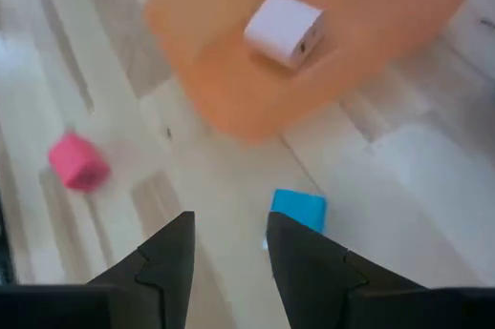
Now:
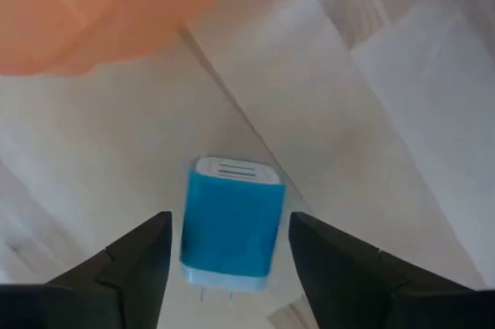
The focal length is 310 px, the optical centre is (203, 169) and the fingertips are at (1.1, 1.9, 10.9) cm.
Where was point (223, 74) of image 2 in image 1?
[298, 154]
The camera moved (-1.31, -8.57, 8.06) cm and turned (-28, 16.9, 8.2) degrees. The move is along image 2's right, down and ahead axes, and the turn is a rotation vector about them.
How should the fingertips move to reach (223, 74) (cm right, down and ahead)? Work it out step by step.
In image 1: (298, 154)
Lens distortion: small
Without the rotation = (298, 154) rotated by (28, -16.9, -8.2) degrees = (194, -20)
Shift in y = -20 - 74 = -94 px
Pixels from centre = -20 - 169 = -189 px
Depth = (focal length × move down - pixels from centre × move ahead) / shift = (310 × (-8.57) - (-189) × 8.06) / (-94) = (-2656.7 - (-1523.34)) / (-94) = -1133.36 / (-94) = 12.1 cm
Right of the camera = (x - centre x) × depth / focal length = (223 - 203) × 12.1 / 310 = 0.8 cm
Down from the camera = (y - centre y) × depth / focal length = (74 - 169) × 12.1 / 310 = -3.7 cm
Offset = (right, down, depth) - fingertips = (0.8, -3.7, 12.1) - (1.1, 1.9, 10.9) = (-0.3, -5.6, 1.2) cm
Between the fingers? no
